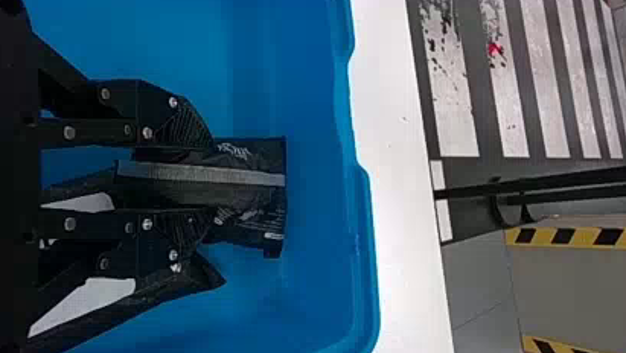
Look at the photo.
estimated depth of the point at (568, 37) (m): 3.4
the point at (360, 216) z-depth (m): 0.2
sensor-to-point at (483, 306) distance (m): 1.8
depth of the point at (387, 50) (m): 0.4
